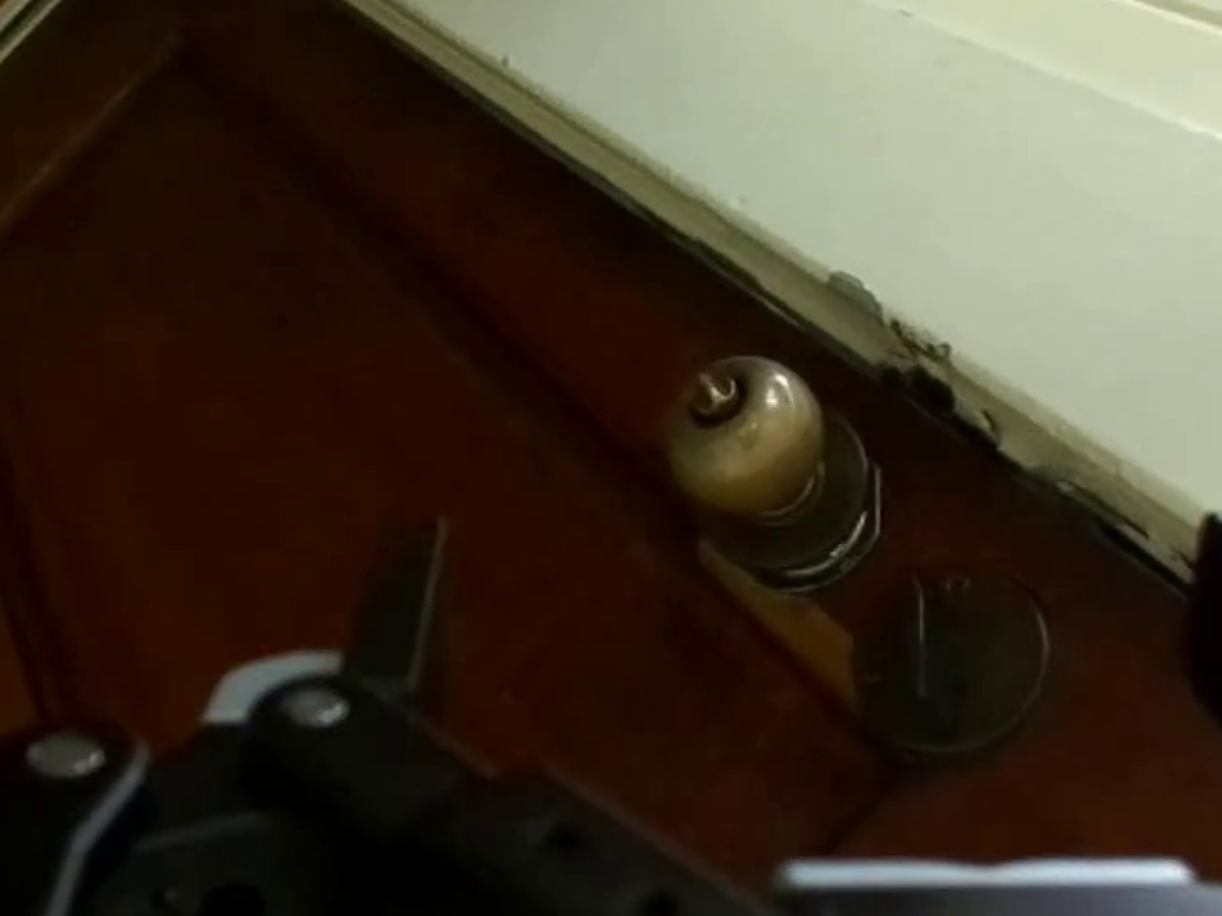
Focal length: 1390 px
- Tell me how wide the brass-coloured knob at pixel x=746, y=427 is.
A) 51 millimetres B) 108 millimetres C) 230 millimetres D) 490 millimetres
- A) 51 millimetres
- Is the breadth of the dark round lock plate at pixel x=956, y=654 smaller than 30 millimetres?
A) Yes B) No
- B) No
